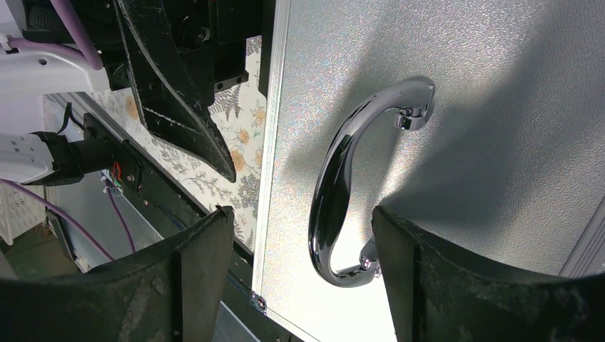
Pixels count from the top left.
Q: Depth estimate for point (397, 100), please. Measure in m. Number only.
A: 0.115
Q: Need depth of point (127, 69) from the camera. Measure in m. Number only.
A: 0.287
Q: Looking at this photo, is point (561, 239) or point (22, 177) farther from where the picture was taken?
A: point (22, 177)
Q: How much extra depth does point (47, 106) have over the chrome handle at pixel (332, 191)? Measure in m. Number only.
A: 0.623
